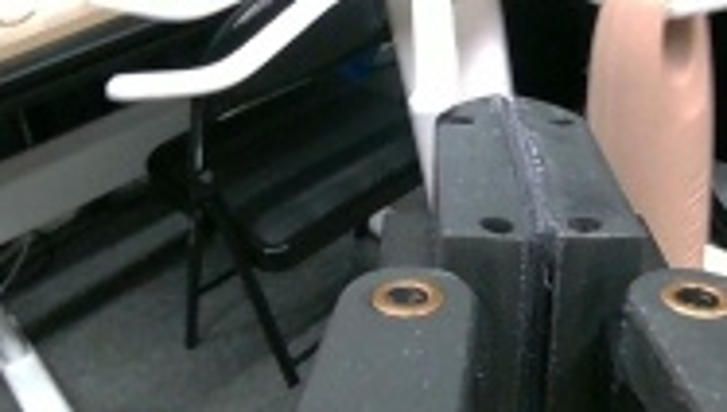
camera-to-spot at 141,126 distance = 172 cm
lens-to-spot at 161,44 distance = 105 cm
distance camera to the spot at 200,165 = 117 cm
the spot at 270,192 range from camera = 127 cm
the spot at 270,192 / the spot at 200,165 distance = 14 cm
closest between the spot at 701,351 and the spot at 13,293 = The spot at 701,351
